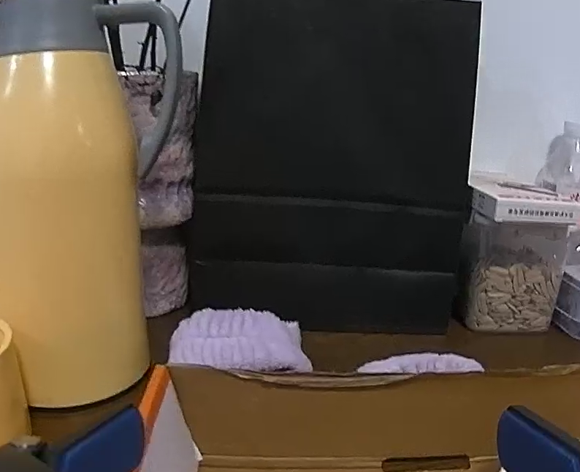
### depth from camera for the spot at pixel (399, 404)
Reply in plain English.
I'd say 30.8 cm.

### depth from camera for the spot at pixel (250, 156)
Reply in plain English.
I'd say 49.6 cm.

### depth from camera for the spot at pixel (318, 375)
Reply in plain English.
I'd say 30.4 cm.

